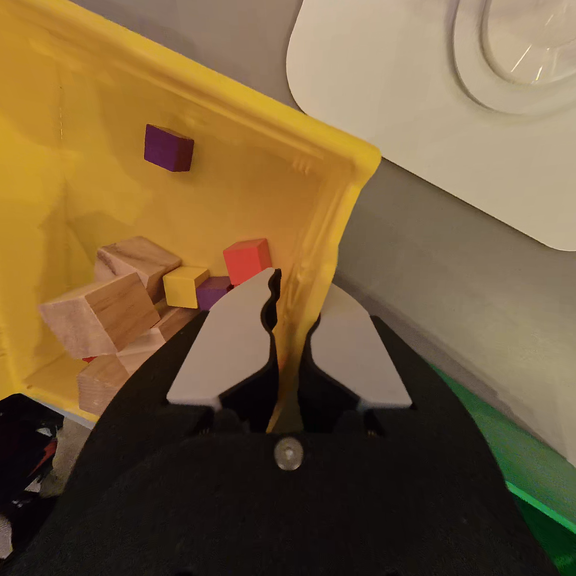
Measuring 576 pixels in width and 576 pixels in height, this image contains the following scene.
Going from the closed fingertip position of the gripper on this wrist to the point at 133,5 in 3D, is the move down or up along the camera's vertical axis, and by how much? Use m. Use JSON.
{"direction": "up", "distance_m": 0.164}

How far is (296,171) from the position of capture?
0.15 metres

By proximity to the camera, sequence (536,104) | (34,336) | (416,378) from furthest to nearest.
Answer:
(34,336) → (536,104) → (416,378)

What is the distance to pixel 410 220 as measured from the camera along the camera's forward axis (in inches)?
6.51

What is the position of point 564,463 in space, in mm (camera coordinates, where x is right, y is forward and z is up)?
(222, 194, -141)

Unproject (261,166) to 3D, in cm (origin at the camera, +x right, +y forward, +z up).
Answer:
(-1.7, 15.7, 7.9)

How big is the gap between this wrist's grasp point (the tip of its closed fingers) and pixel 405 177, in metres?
0.10

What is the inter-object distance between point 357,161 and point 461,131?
4.39 inches

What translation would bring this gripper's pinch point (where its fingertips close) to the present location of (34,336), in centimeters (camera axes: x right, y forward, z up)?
(-21.3, 5.9, -5.0)

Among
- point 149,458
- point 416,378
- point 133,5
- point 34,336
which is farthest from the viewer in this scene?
point 34,336

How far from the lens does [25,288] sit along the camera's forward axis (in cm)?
18.6

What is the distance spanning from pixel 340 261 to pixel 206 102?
0.417ft

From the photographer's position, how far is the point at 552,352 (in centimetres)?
18.0

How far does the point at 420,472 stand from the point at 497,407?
231 mm

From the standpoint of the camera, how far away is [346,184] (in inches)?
3.42

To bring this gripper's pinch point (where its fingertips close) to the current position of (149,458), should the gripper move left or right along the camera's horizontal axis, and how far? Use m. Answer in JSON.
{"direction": "left", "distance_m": 0.028}

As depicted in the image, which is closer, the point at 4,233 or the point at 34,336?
the point at 4,233

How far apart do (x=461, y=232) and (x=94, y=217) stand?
27.1 cm

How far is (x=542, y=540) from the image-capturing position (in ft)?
0.67

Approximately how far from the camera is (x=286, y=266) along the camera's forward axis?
6.92 inches

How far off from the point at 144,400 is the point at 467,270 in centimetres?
20.0

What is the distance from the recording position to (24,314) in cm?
19.2

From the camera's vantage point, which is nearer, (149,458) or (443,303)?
(149,458)

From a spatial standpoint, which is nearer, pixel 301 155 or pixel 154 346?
pixel 301 155

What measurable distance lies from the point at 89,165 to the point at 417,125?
0.22 meters

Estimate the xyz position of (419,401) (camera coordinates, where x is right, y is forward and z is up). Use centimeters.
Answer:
(3.5, 6.3, -3.0)

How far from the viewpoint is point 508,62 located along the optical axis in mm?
120
